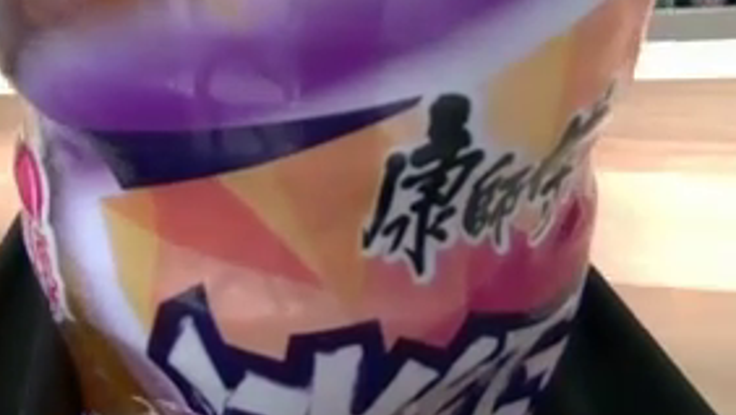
lens-to-spot at pixel (301, 330) distance:
8 centimetres
the spot at pixel (627, 150) depth (from camera):
59 centimetres
the spot at pixel (254, 223) z-depth:
7 centimetres
distance from camera to the spot at pixel (348, 351):
8 centimetres
the spot at pixel (400, 272) camera distance:
8 centimetres
the spot at pixel (400, 215) z-depth:
8 centimetres
measured depth of the spot at pixel (277, 319):
8 centimetres
